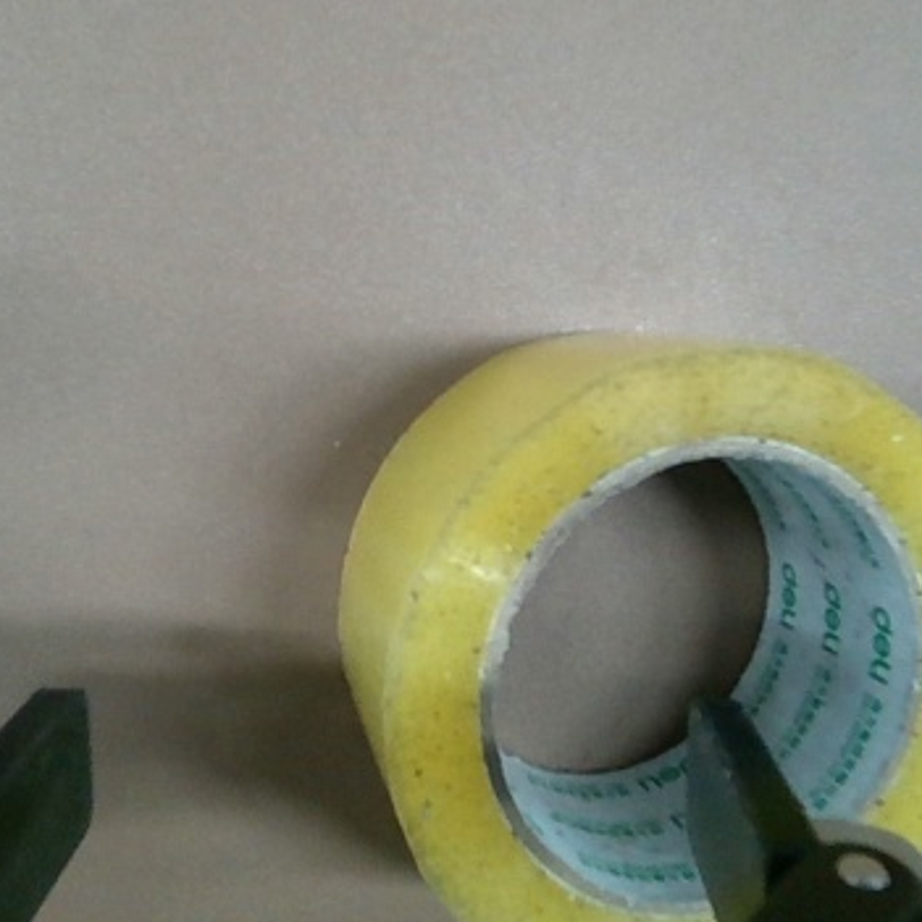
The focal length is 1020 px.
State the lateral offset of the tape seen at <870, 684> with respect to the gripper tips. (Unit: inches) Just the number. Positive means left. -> -3.3
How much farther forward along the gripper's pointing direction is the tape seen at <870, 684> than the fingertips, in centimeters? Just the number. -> 1.8
